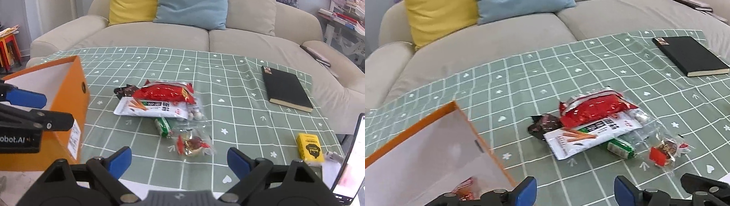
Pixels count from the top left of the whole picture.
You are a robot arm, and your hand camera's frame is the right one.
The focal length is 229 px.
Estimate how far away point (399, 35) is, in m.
0.858
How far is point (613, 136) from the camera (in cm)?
32.2
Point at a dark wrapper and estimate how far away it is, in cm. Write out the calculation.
Position in the image: (543, 123)
Edges: (529, 133), (555, 116)
Apparent size = √((555 − 529)² + (133 − 116)²) = 31 px
Real size ≈ 5.0 cm
Depth = focal length × real size / apparent size = 229 × 5.0 / 31 = 36.9 cm
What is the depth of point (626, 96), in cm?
42.2
